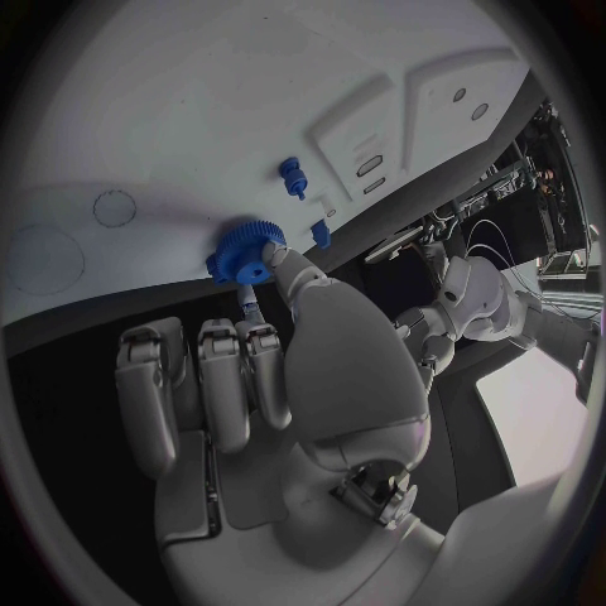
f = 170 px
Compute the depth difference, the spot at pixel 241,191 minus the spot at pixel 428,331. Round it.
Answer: -4 in.
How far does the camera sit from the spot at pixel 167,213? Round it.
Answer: Close to 3 in.
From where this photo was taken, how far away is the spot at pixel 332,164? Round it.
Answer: I'd say 4 in.
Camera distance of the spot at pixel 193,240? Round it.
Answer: About 4 in.
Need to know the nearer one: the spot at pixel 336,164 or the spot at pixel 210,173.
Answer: The spot at pixel 210,173 is nearer.
